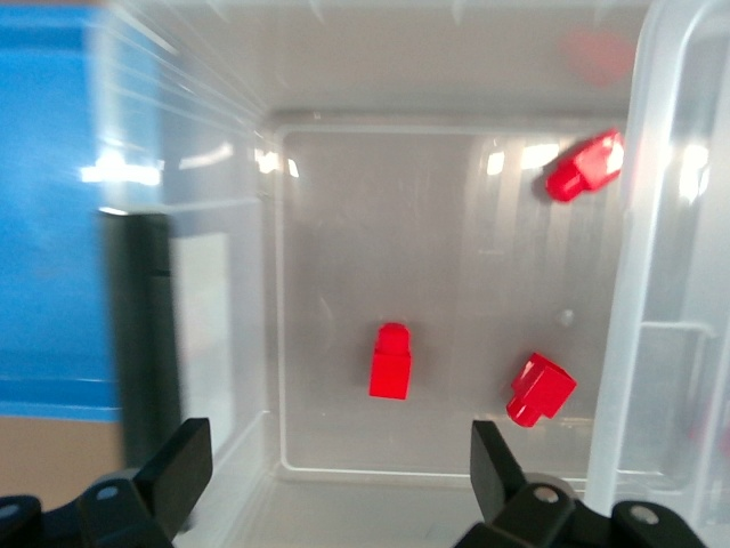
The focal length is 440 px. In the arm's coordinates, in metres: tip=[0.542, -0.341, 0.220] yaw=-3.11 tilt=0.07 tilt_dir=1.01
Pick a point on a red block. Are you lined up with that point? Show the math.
Red block: at (389, 376)
Where the gripper would land: (366, 313)
Error right in the image ≈ 0.018 m
Error up in the image ≈ -0.043 m
Image right, in the arm's axes = (cos(yaw), sin(yaw)) = (cos(-3.11), sin(-3.11)) = (-1.000, -0.032)
Image up, in the arm's axes = (-sin(yaw), cos(yaw)) = (0.032, -1.000)
Move = error right × image right + error up × image up = 0.018 × (-1.000, -0.032) + (-0.043) × (0.032, -1.000) = (-0.019, 0.042) m
Target = tip + move = (0.542, -0.341) + (-0.019, 0.042) = (0.523, -0.299) m
Length of the move = √((-0.019)² + 0.042²) = 0.046 m
Lined up (within 0.02 m)? 0.046 ≥ 0.02, so no
